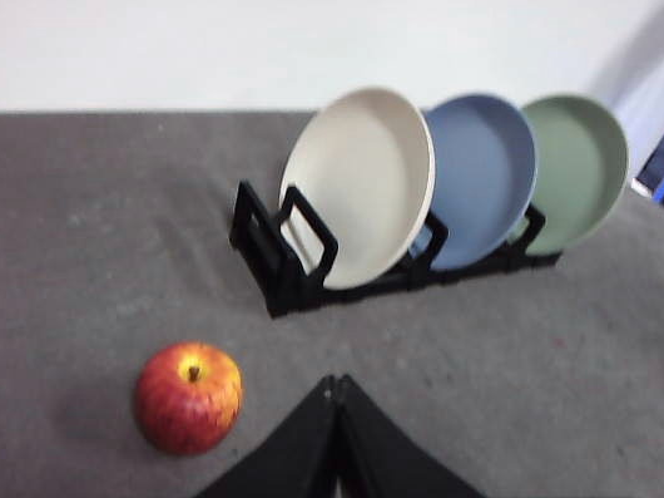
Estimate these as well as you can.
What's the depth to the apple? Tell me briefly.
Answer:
Roughly 38cm.
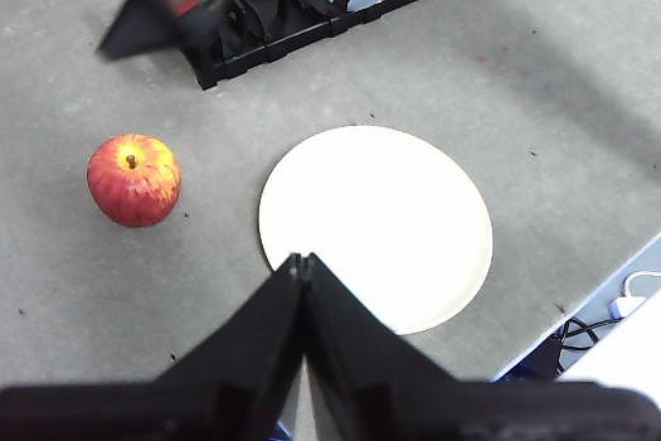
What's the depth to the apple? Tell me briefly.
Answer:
Roughly 46cm.
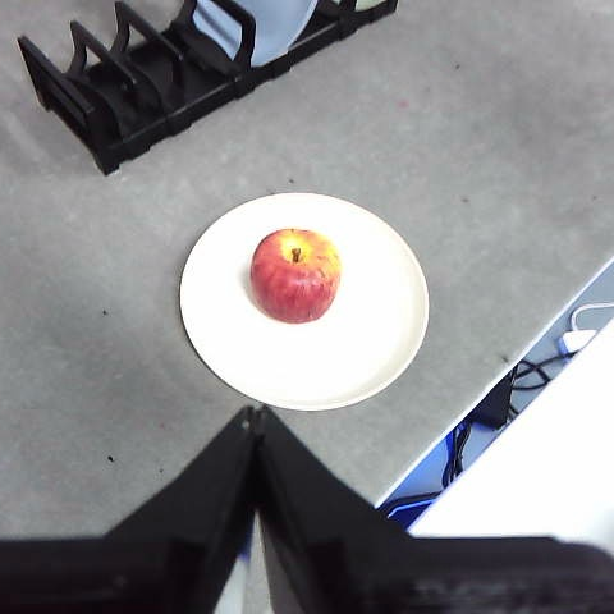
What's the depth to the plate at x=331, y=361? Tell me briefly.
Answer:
Roughly 46cm.
